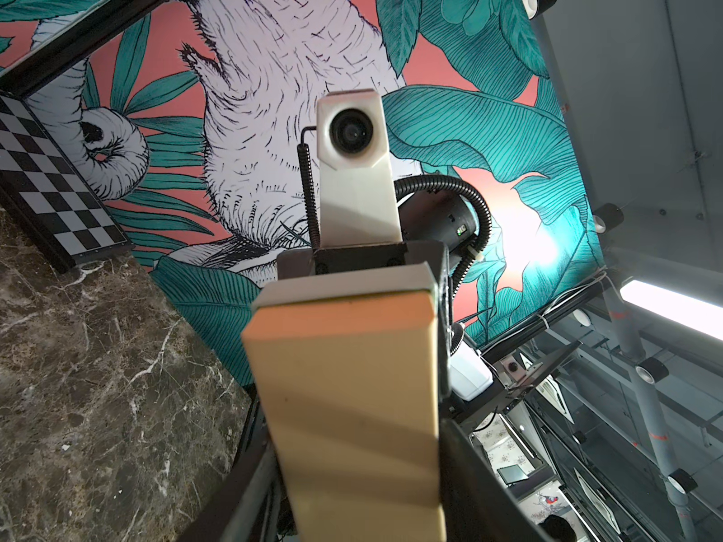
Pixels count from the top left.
The gap from the gripper tips to the lift-off lid box @ column 349, row 399 is around 3 cm.
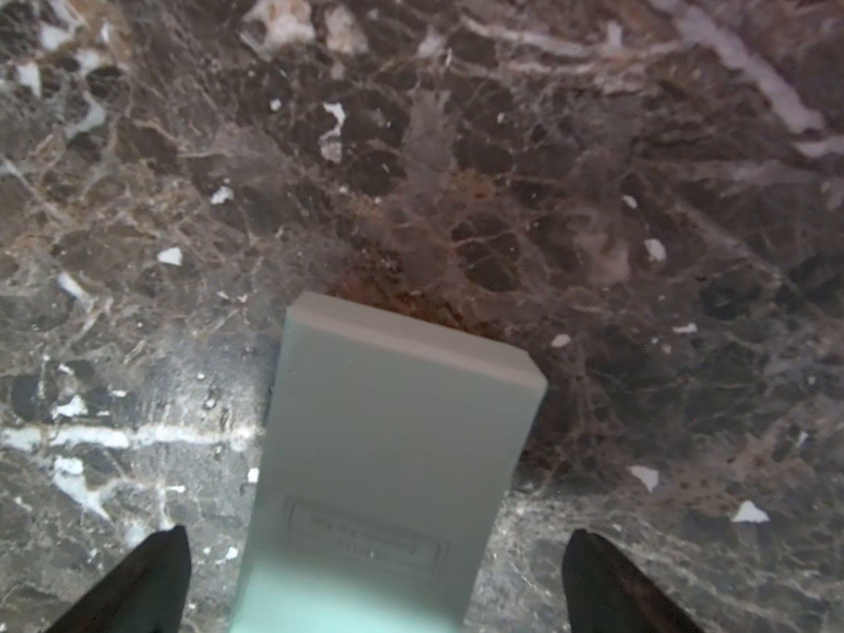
The gap from the gripper tips to the lift-off lid box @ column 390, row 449 is around 2 cm.
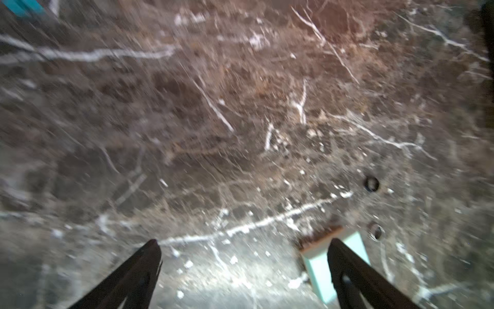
The gap from the gripper tips to the box @ column 319, row 265 is around 19 cm.
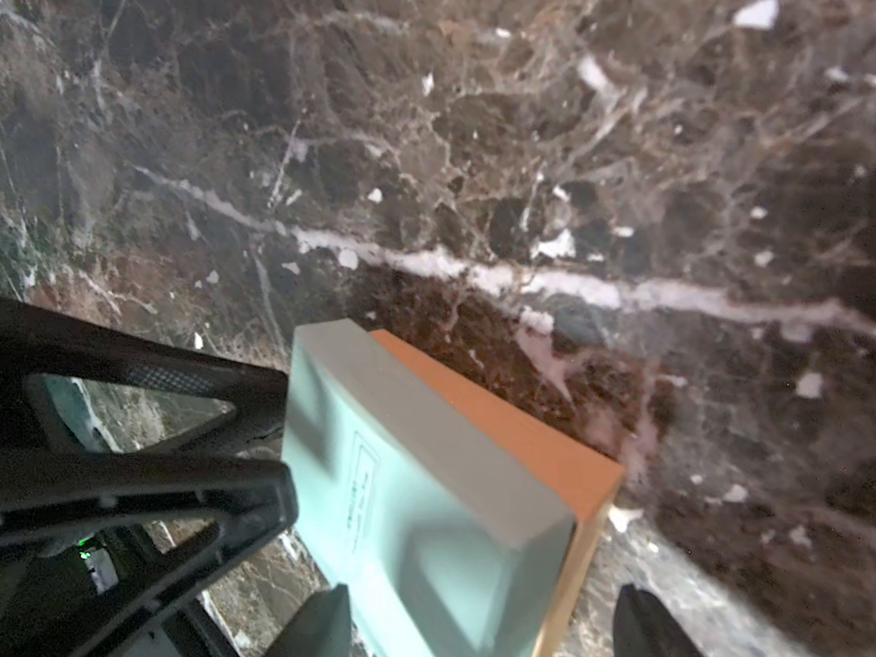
The gap from the gripper tips to the pale mint-green lid is around 2 cm.
